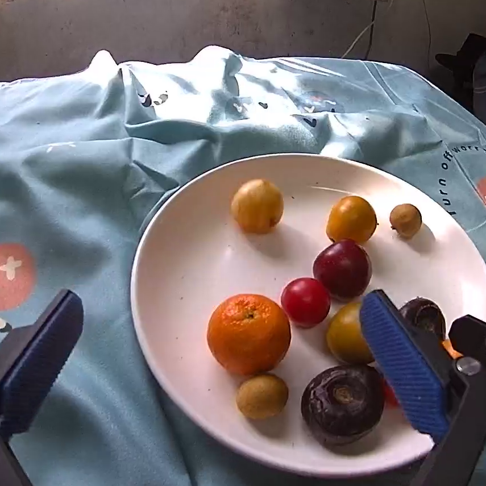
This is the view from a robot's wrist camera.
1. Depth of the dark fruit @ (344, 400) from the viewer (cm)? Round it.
15
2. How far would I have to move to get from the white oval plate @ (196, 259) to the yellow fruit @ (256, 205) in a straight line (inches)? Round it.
2
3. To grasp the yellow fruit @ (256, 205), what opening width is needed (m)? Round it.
0.04
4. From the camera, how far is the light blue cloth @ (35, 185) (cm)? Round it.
25
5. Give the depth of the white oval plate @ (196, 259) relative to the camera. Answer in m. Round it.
0.24
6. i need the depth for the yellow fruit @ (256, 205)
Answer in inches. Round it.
10
